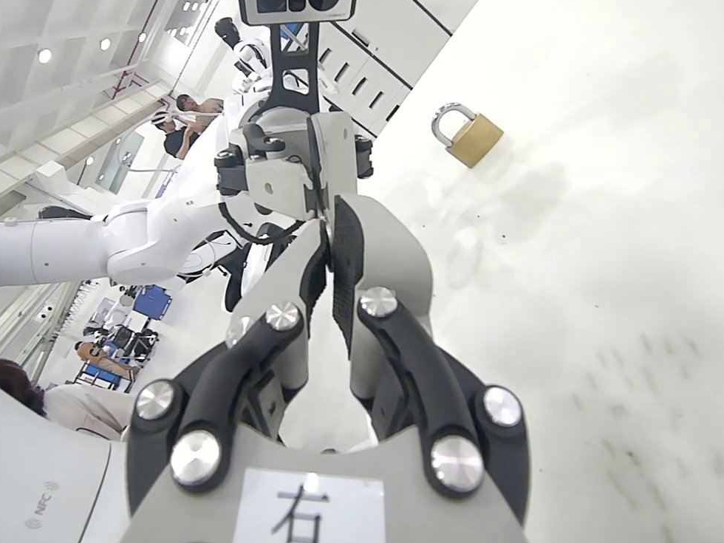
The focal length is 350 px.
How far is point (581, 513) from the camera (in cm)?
14.1
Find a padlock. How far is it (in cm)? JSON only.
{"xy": [477, 135], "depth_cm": 31.9}
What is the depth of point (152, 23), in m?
5.787
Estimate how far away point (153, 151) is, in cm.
592.7
